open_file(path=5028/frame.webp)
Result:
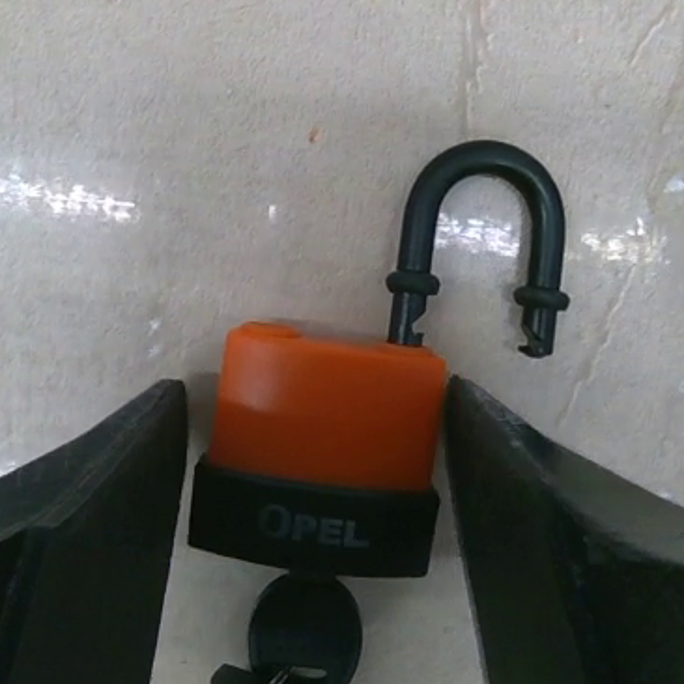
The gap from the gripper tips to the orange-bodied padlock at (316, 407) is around 16 millimeters.
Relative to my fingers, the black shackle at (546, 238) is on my right.
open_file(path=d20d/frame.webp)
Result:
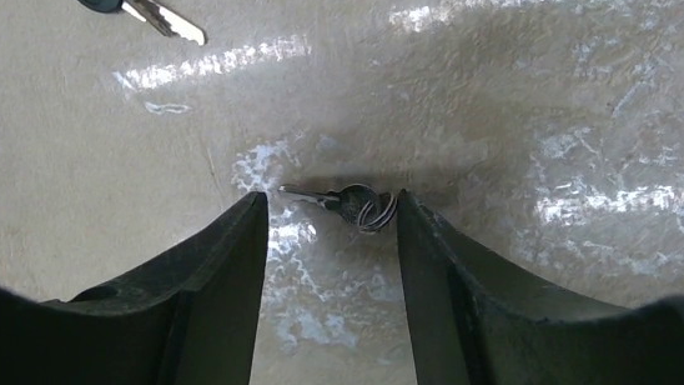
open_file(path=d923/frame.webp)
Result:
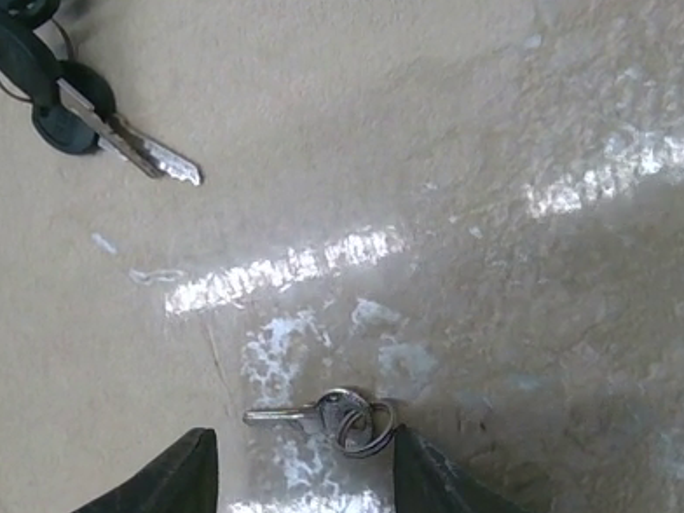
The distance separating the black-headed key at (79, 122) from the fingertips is 100 millimeters.
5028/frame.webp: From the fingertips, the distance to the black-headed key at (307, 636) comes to 46 millimeters.
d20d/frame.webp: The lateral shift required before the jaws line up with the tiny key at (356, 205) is 8 millimeters right.
